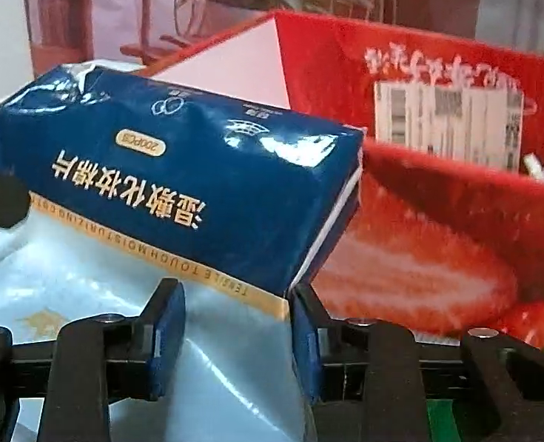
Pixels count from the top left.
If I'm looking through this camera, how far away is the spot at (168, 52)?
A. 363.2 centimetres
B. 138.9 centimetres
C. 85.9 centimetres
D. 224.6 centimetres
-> C
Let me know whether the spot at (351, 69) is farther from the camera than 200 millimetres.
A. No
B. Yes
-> B
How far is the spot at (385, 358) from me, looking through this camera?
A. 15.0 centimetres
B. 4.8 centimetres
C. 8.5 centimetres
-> C
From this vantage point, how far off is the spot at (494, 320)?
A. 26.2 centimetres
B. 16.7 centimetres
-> A
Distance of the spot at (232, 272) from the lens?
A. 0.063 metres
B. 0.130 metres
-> B
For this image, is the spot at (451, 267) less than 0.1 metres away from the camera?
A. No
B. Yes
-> A
